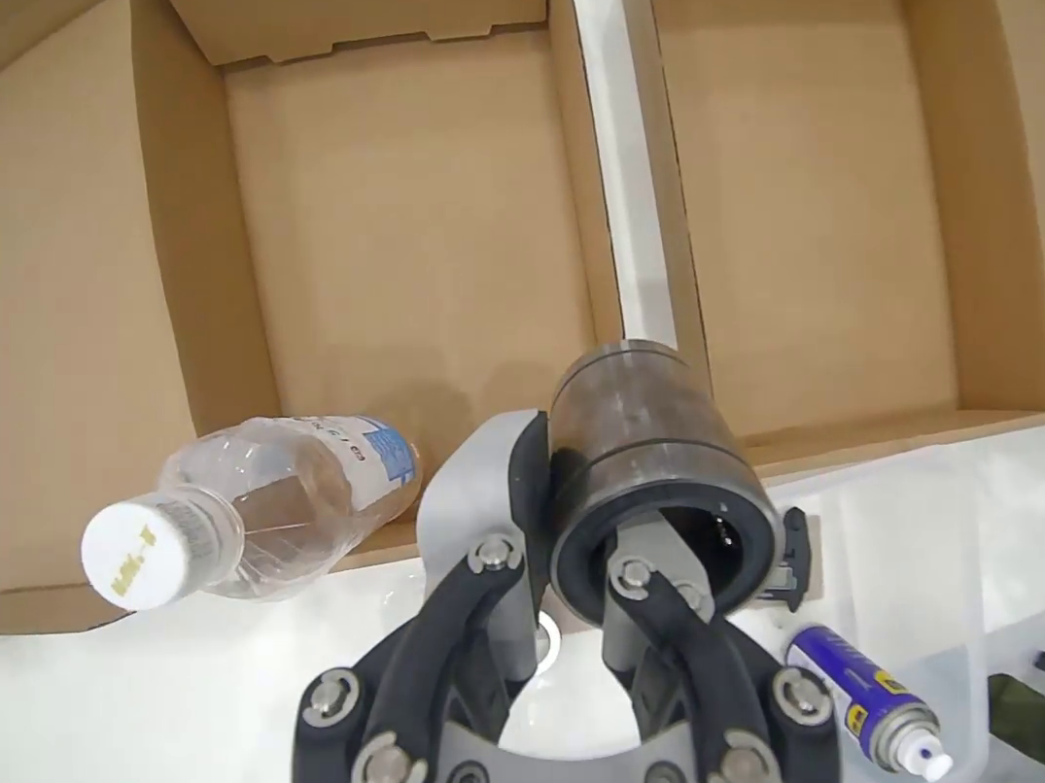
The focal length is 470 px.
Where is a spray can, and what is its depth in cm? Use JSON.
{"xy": [893, 729], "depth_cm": 23.7}
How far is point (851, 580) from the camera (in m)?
0.333
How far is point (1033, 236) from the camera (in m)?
0.255
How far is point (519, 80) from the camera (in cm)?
27.8
